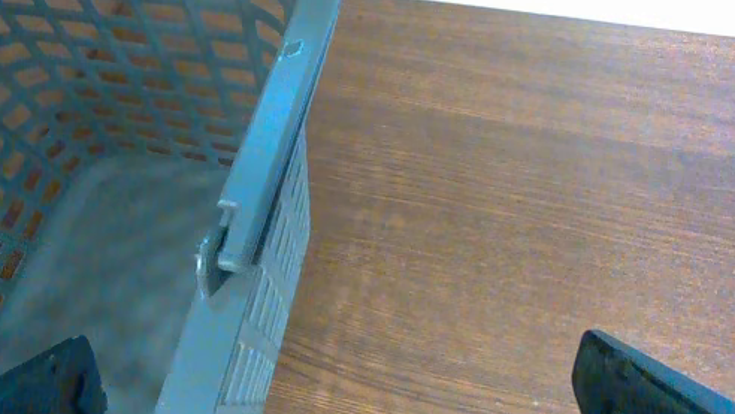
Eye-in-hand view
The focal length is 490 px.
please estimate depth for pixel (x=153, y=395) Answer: About 36.6 cm from the camera.
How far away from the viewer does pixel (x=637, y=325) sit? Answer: It's roughly 40.5 cm from the lens.
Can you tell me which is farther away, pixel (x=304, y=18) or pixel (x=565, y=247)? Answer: Pixel (x=565, y=247) lies farther out.
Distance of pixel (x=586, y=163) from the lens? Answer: It's 46.5 cm away.
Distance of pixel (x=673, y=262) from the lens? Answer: Roughly 42.5 cm.
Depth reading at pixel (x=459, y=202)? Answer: Roughly 45.3 cm from the viewpoint.
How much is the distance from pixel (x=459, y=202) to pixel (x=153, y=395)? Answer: Best guess: 30.2 cm.
